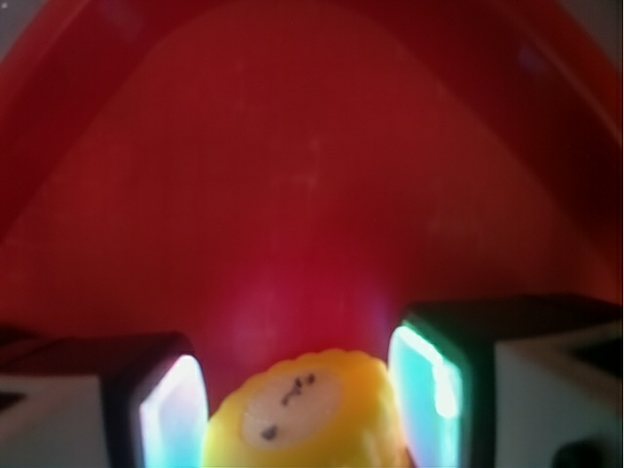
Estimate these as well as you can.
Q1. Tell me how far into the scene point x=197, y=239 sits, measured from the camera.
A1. 7.4 cm

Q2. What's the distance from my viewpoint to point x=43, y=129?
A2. 6.8 cm

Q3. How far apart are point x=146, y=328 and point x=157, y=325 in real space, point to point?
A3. 0.3 cm

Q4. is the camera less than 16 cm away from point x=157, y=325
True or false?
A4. True

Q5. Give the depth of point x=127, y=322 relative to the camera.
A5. 7.5 cm

